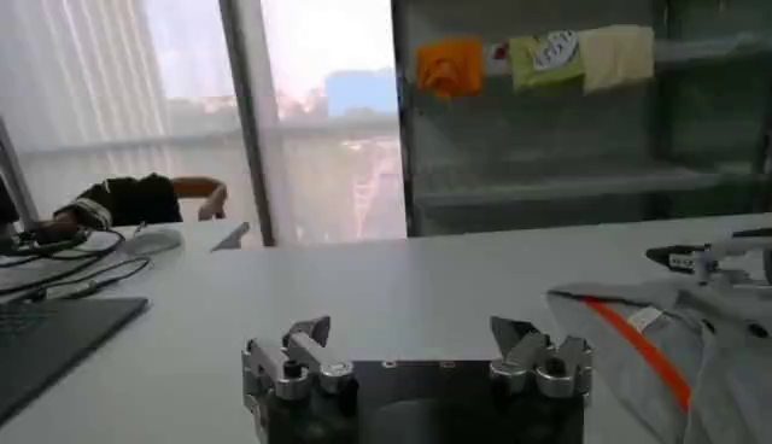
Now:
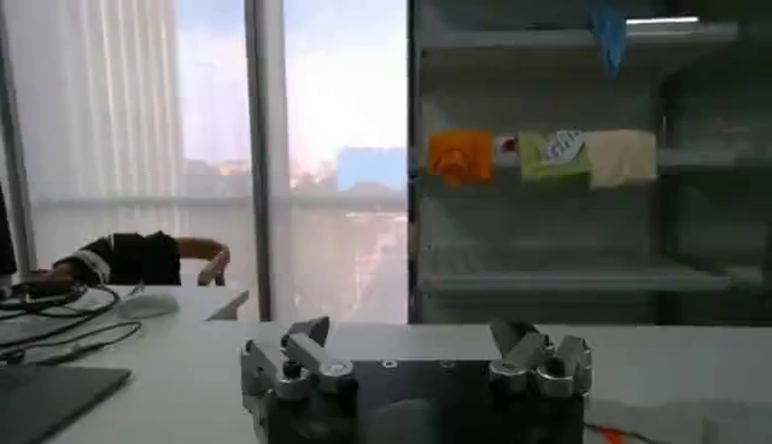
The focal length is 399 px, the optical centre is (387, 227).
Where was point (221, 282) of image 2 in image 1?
[221, 215]
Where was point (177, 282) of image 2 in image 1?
[179, 219]
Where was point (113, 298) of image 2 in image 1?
[119, 238]
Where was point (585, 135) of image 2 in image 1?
[579, 35]
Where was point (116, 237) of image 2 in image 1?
[110, 183]
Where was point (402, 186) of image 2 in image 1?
[393, 110]
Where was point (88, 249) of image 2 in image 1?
[85, 197]
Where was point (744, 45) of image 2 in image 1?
out of view
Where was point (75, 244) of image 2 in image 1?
[69, 190]
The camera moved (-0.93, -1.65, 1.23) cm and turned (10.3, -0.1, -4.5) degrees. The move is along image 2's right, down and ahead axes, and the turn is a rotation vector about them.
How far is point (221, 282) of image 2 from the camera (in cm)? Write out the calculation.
Same point in image 1: (221, 215)
Lens distortion: small
Corrected for the turn = (221, 215) rotated by (-10.3, 0.1, 4.5) degrees = (219, 274)
Disparity in y = 274 − 282 = -8 px, too small to triangulate
Estimated depth ≈ 153.6 cm
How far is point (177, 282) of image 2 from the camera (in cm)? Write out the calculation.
Same point in image 1: (179, 219)
Lens distortion: small
Corrected for the turn = (179, 219) rotated by (-10.3, 0.1, 4.5) degrees = (176, 275)
Disparity in y = 275 − 282 = -7 px, too small to triangulate
Estimated depth ≈ 168.7 cm
